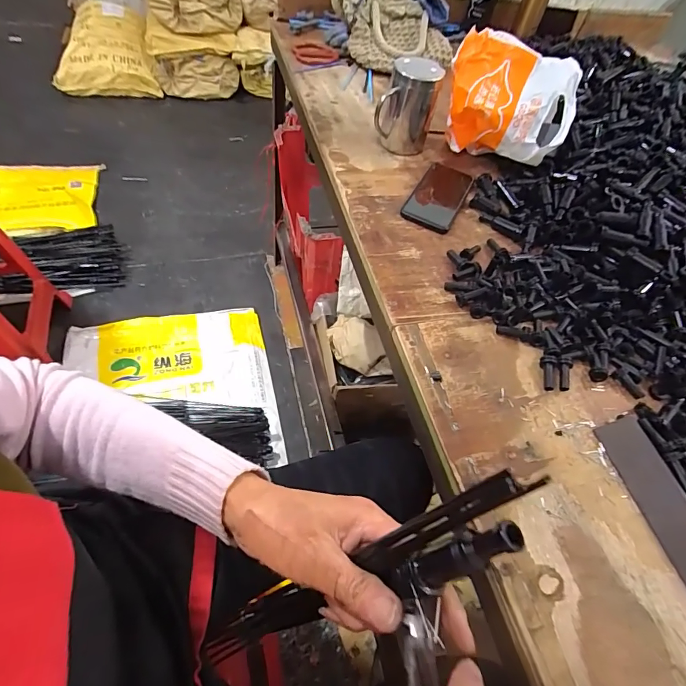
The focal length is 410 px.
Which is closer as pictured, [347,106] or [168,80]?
[347,106]

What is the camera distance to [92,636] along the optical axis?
0.23 metres

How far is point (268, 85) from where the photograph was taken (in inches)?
76.97

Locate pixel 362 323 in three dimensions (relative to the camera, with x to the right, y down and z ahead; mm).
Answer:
(50, -50, 1014)

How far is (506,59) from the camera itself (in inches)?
23.93

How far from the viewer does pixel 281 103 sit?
105.7 centimetres

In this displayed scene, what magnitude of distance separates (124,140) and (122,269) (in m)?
0.71

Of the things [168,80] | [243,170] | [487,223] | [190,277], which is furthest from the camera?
[168,80]

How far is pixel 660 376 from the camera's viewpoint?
459 mm

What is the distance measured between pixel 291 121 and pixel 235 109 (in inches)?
46.47

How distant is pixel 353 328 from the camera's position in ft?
3.34

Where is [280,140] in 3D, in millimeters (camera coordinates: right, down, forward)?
(-157, -511, 1024)

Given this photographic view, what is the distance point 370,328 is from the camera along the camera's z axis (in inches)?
39.69

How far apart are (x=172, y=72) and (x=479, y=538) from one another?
2305 millimetres

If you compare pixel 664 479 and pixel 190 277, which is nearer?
pixel 664 479

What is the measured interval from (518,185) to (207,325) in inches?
38.64

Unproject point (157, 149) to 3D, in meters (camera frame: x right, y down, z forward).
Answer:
(-0.782, -0.817, 1.710)

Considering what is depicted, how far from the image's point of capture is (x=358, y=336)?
100.5cm

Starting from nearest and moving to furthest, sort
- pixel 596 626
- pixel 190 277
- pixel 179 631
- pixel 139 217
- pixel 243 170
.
1. pixel 596 626
2. pixel 179 631
3. pixel 190 277
4. pixel 139 217
5. pixel 243 170

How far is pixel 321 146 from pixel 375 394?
23.02 inches

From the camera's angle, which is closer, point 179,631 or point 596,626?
point 596,626

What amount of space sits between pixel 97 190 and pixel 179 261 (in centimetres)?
48.3

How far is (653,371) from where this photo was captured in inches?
18.16
